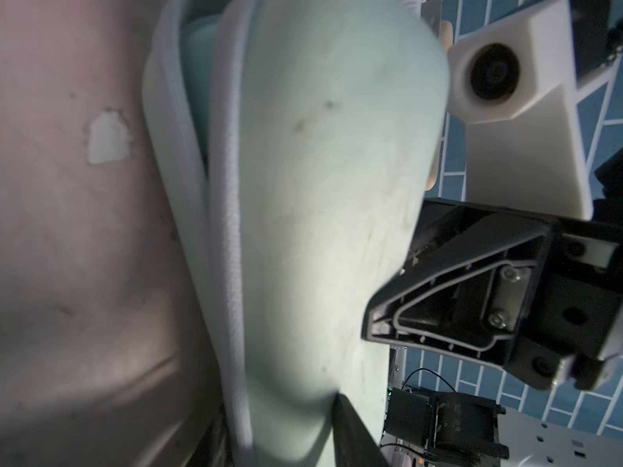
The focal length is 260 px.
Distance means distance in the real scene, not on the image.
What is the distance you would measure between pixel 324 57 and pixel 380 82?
0.014 metres

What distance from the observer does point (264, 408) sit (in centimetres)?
6.8

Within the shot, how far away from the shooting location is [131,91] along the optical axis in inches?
2.33

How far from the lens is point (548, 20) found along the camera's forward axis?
0.306ft

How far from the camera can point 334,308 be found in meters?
0.069

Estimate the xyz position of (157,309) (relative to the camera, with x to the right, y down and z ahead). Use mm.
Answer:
(-43, 20, 67)

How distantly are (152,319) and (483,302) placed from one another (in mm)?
121

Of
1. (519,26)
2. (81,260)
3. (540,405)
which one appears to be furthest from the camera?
(540,405)

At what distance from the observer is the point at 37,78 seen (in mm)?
45

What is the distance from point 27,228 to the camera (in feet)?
0.145

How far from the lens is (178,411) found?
0.077 metres

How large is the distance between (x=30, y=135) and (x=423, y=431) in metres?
0.460

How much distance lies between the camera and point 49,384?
4.8 cm

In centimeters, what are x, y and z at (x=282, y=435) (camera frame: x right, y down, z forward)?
(-0.9, 5.6, 7.3)

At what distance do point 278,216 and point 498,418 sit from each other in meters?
0.436

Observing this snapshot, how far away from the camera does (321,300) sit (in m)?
0.064

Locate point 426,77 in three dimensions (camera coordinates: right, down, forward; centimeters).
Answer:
(2.8, -3.6, 7.1)

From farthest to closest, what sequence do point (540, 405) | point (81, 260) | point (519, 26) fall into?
1. point (540, 405)
2. point (519, 26)
3. point (81, 260)

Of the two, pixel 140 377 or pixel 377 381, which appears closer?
pixel 140 377

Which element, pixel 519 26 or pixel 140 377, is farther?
pixel 519 26

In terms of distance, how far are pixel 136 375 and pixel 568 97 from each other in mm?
158

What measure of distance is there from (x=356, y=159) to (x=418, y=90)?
2.6cm
